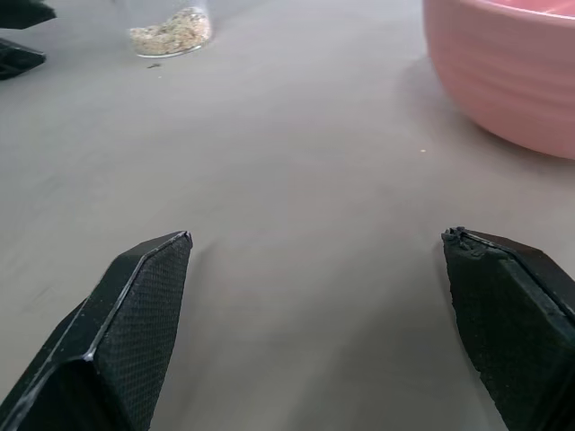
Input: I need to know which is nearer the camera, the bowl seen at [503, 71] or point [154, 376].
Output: Point [154, 376]
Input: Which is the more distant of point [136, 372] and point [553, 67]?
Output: Point [553, 67]
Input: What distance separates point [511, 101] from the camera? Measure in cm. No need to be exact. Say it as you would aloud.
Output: Twelve centimetres
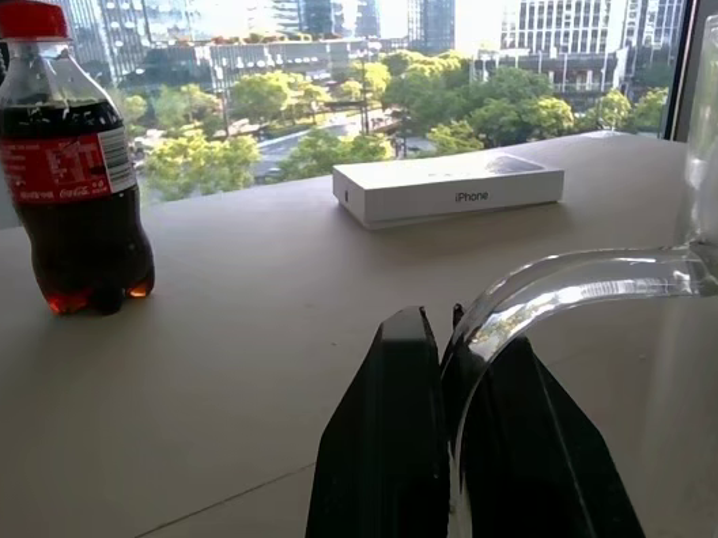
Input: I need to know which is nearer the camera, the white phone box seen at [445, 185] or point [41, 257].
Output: Point [41, 257]
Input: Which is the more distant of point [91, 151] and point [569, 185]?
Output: Point [569, 185]
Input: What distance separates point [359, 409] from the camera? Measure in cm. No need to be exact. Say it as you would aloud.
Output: Seven centimetres
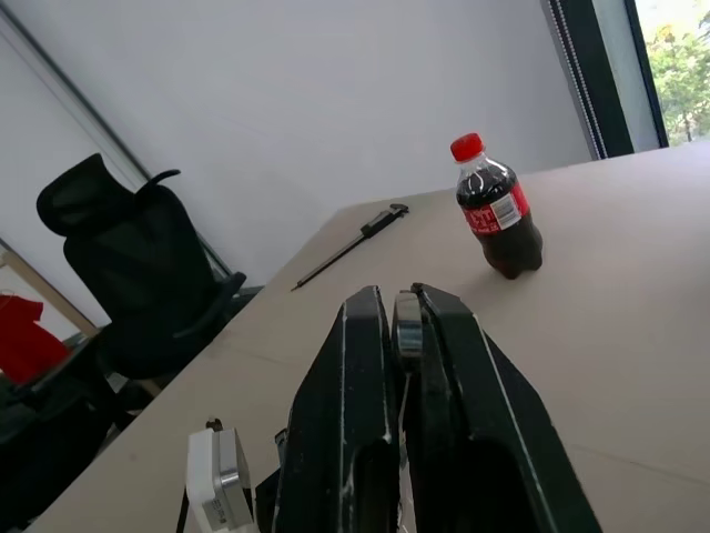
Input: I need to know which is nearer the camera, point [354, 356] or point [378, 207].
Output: Point [354, 356]
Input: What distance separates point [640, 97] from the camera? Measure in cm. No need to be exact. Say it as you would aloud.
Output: Eighty centimetres
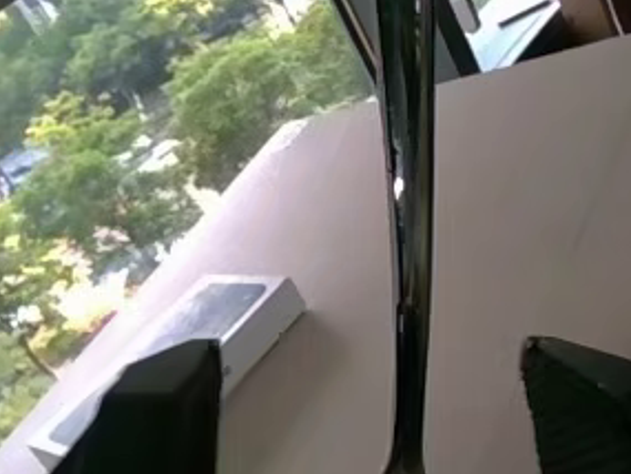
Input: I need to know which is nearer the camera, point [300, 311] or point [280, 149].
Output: Point [300, 311]
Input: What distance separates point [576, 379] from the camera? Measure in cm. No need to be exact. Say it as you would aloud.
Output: Nine centimetres
